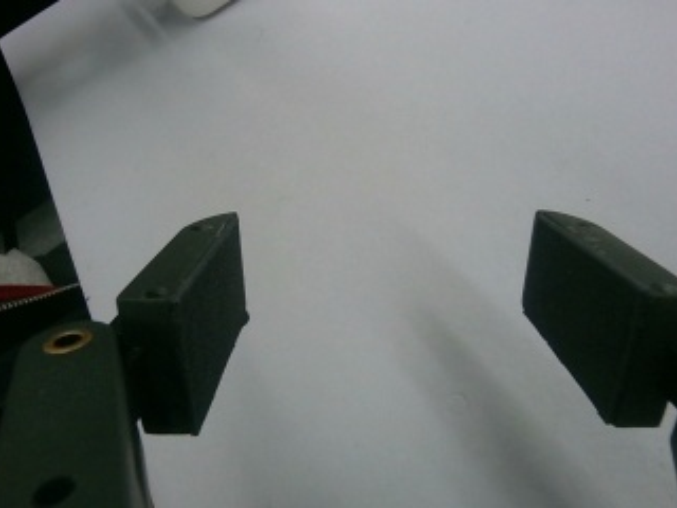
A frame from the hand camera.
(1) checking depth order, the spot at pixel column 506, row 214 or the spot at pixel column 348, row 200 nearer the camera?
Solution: the spot at pixel column 506, row 214
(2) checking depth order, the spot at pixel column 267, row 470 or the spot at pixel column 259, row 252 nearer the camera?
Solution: the spot at pixel column 267, row 470
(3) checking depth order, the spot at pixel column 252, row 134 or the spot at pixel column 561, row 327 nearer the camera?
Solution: the spot at pixel column 561, row 327
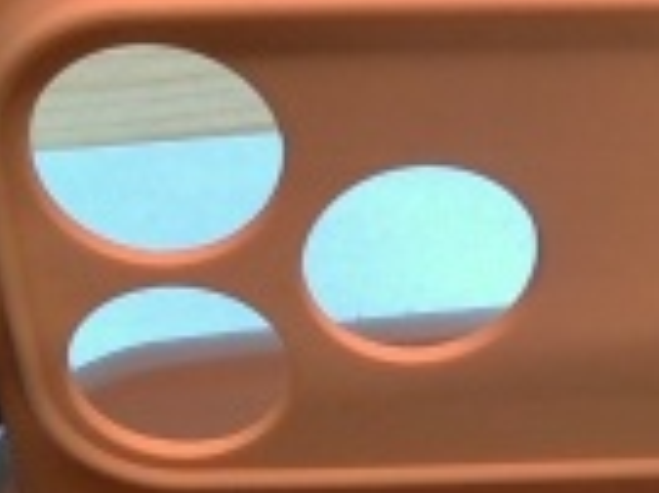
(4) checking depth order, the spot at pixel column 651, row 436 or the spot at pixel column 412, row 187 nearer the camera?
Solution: the spot at pixel column 651, row 436
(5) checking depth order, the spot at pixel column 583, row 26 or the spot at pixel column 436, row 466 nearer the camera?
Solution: the spot at pixel column 583, row 26
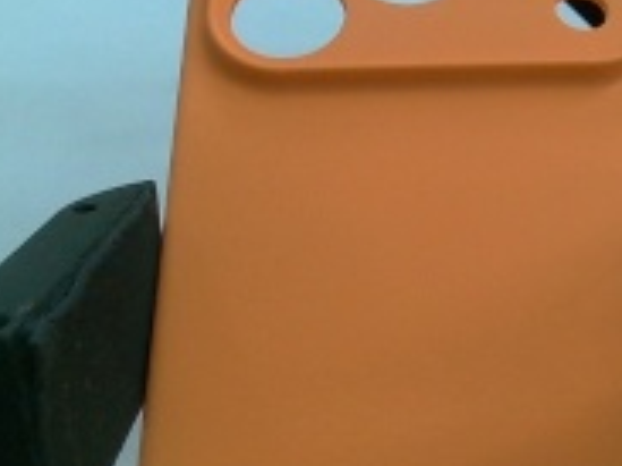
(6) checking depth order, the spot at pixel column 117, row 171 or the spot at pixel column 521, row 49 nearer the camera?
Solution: the spot at pixel column 521, row 49
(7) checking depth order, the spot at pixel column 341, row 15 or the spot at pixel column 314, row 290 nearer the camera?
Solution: the spot at pixel column 314, row 290
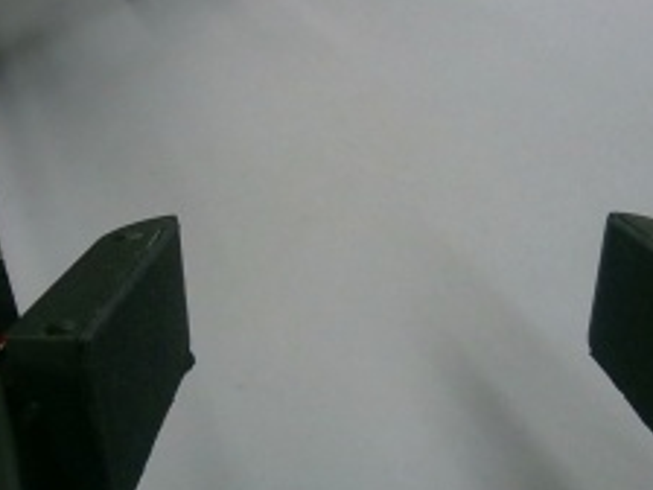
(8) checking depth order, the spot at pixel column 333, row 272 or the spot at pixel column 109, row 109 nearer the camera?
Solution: the spot at pixel column 333, row 272
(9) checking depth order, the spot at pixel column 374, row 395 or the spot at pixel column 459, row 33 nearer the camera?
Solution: the spot at pixel column 374, row 395
